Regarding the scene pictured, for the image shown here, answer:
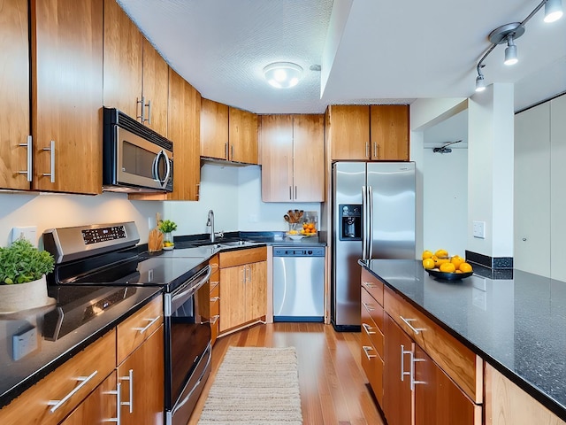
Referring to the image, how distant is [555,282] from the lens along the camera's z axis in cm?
163

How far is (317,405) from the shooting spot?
199 cm

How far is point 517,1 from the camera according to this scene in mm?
1153

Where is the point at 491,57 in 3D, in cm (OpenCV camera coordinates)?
(109, -81, 162)

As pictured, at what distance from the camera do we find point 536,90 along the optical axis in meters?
2.60

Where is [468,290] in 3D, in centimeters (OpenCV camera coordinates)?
(86, 37, 144)

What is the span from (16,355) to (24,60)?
0.93 metres

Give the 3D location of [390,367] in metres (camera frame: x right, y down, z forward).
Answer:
(0.56, 0.81, 1.62)

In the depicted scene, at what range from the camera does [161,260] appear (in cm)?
219

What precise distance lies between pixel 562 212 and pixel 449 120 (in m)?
1.32

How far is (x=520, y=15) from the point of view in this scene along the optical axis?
124 centimetres

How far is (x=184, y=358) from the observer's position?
68.2 inches

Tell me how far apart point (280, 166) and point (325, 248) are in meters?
1.11

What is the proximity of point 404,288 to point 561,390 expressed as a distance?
840mm

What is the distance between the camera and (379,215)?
3137 mm

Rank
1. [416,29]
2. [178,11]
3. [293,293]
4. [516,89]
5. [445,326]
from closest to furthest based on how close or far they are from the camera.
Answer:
1. [445,326]
2. [416,29]
3. [178,11]
4. [516,89]
5. [293,293]

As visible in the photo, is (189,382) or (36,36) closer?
(36,36)

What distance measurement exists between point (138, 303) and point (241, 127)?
261 centimetres

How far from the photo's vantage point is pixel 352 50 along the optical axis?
1.55 metres

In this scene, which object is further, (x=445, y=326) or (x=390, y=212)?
(x=390, y=212)

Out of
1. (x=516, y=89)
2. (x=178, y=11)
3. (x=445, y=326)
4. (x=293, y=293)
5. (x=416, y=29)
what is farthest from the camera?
(x=293, y=293)

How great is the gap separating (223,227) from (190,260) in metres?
1.62

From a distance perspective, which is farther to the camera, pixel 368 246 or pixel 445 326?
pixel 368 246
